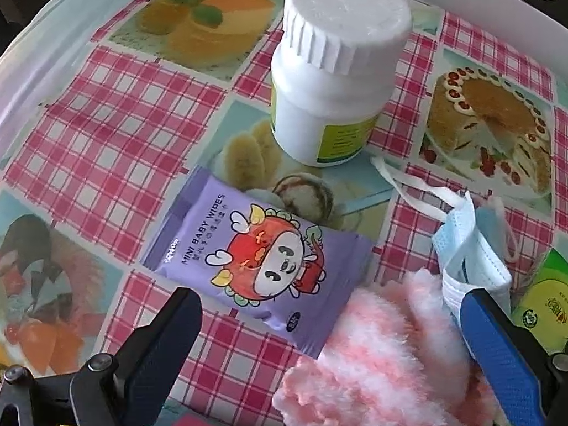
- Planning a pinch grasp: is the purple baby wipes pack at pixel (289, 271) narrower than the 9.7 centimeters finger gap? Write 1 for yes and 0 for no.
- 1
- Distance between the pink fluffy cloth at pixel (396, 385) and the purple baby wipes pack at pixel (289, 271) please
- 6.6 centimeters
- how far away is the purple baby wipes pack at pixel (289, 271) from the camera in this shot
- 14.4 centimeters
